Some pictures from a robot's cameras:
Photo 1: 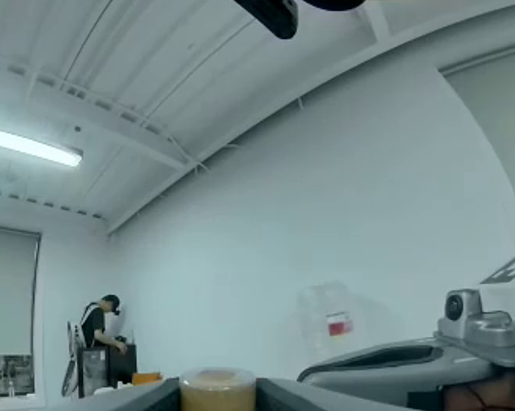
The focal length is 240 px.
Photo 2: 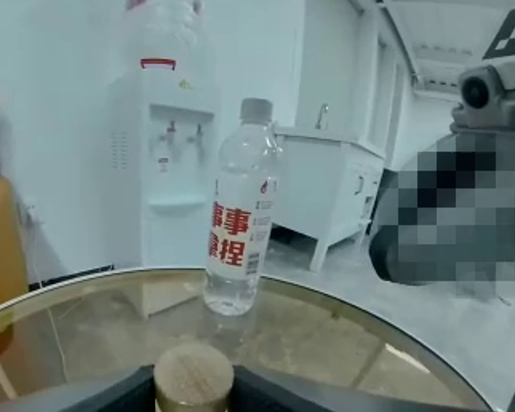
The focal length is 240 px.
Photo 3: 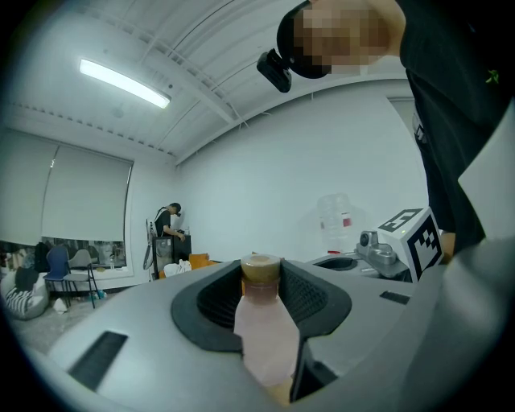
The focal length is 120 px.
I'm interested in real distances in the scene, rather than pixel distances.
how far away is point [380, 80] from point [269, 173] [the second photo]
4.56 meters
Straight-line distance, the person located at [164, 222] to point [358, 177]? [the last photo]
2.90 meters
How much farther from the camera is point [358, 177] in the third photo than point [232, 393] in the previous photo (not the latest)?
0.97 meters
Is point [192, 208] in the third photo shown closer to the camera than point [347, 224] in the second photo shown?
nope
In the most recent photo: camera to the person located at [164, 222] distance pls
1.87 meters
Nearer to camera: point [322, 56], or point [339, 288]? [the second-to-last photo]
point [339, 288]
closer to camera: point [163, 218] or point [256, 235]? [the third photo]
point [256, 235]
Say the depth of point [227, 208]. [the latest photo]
1.88 meters
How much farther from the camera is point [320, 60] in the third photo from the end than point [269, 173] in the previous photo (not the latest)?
1.61 meters
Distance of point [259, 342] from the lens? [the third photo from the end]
1.58 meters
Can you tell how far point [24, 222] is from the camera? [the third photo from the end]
2.41 meters
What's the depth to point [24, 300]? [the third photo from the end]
2.11 meters
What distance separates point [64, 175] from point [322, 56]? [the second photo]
2.35 meters
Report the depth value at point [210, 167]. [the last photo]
2.23 meters
